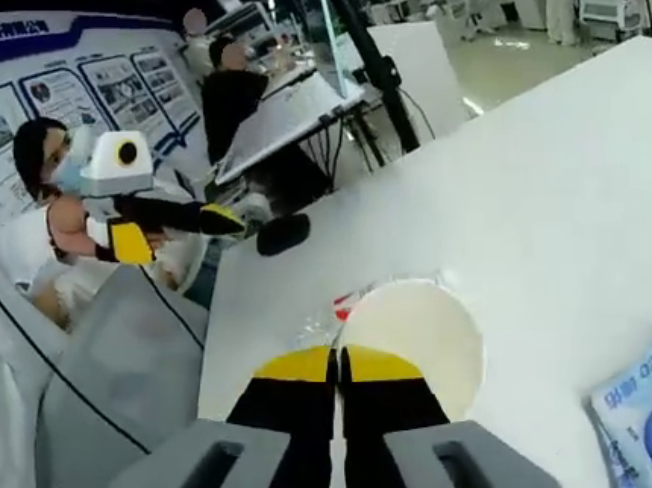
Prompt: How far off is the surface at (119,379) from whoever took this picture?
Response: about 31.7 cm

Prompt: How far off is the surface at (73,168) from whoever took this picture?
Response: about 24.9 cm

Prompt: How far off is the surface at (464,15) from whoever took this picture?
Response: about 328.4 cm

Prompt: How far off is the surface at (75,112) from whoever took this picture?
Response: about 172.3 cm

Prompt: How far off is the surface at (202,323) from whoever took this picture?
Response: about 46.4 cm

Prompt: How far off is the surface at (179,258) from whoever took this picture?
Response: about 80.0 cm

